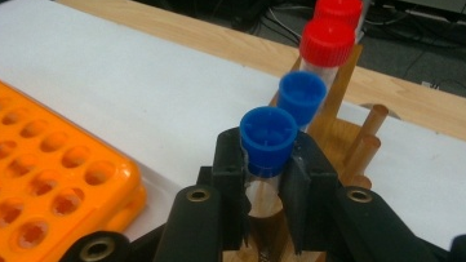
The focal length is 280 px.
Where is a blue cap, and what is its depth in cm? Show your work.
Location: (267, 128)
Endpoints: (269, 107), (269, 176)
Apparent size = 176 − 107 = 69 px
Actual size ≈ 2.1 cm
Depth = focal length × actual size / apparent size = 280 × 2.1 / 69 = 8.5 cm
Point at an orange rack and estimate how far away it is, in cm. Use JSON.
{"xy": [53, 189], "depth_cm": 15.9}
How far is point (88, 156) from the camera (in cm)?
17.7
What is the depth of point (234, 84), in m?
0.295
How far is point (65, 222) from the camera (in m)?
0.145
